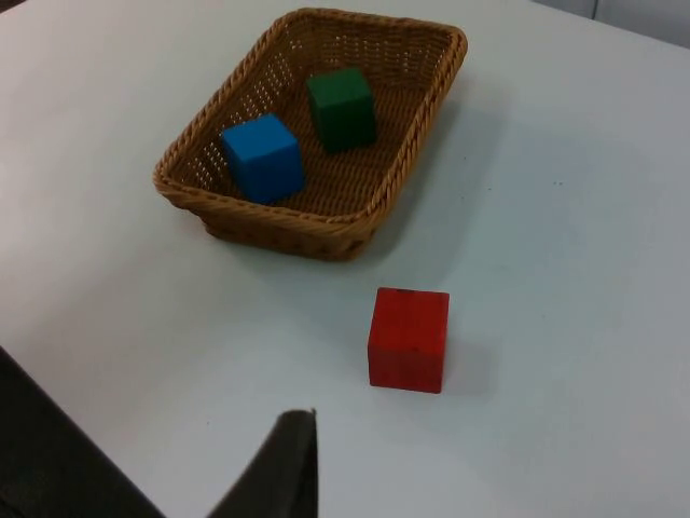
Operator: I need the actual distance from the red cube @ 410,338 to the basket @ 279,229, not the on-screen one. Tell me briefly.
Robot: Roughly 0.144m in a straight line.
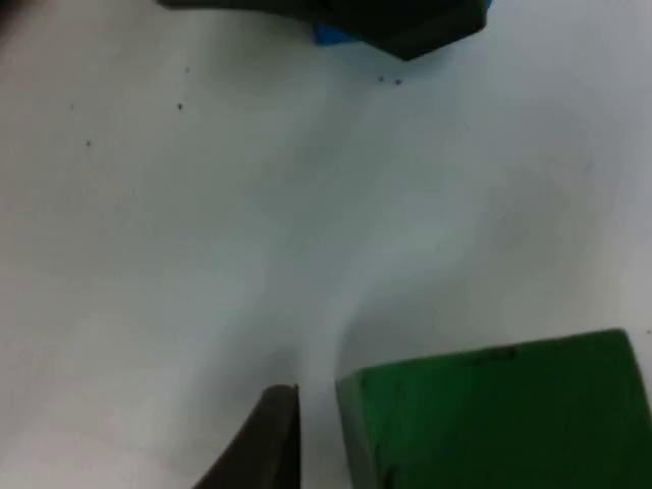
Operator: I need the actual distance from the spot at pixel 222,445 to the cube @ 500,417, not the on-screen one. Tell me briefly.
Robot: Roughly 0.073m in a straight line.
